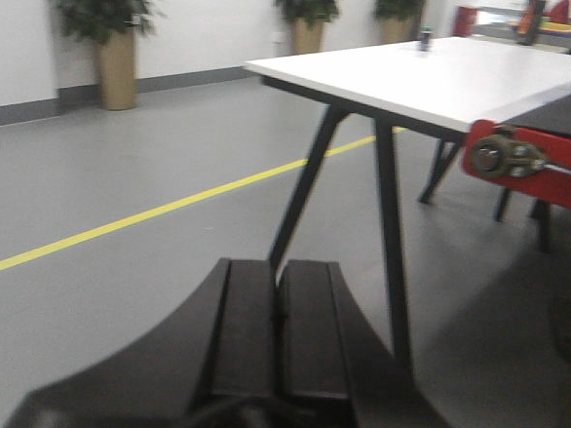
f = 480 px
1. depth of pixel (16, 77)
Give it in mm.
around 2798 mm
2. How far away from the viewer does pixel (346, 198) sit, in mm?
around 2246 mm
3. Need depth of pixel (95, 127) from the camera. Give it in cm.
around 292.4 cm
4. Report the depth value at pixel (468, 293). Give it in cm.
around 166.7 cm
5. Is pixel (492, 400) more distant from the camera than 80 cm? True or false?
true
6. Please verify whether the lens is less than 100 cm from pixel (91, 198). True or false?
false
